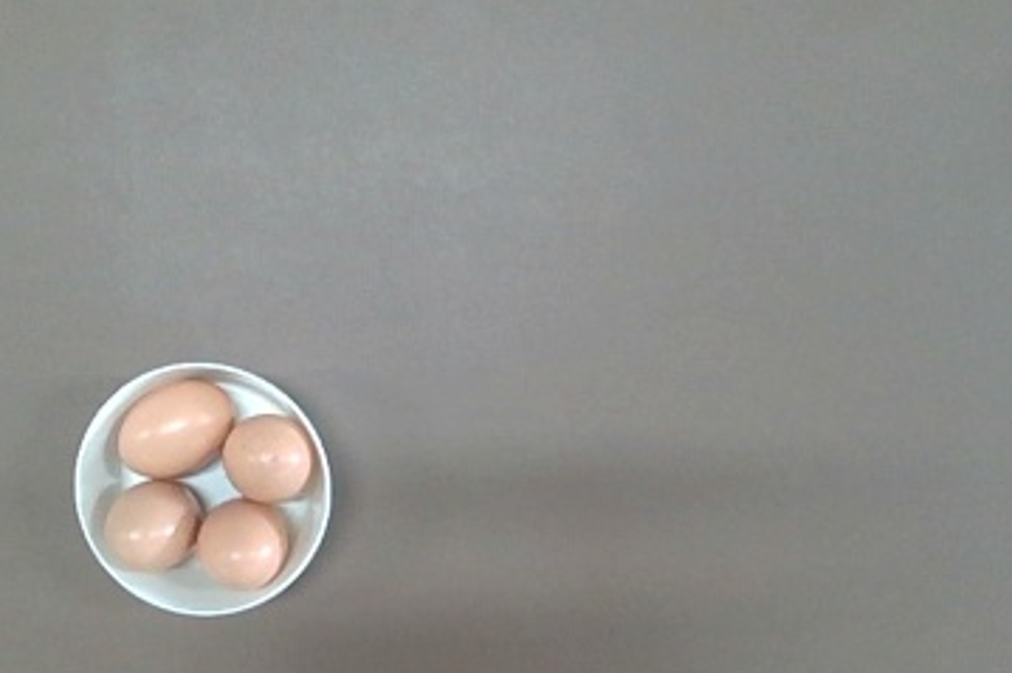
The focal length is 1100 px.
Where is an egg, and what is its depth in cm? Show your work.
Location: (173, 432)
Edge pixels: (149, 478), (200, 377)
Apparent size = √((200 - 149)² + (478 - 377)²) = 113 px
Physical size ≈ 5.3 cm
Depth = focal length × physical size / apparent size = 1100 × 5.3 / 113 = 51.6 cm
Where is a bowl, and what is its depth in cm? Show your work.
Location: (181, 589)
Edge pixels: (74, 489), (331, 489)
Apparent size = 331 - 74 = 257 px
Physical size ≈ 12.2 cm
Depth = focal length × physical size / apparent size = 1100 × 12.2 / 257 = 52.2 cm
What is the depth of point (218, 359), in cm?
54.2
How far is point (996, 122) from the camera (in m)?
0.517
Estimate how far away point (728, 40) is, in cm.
51.4
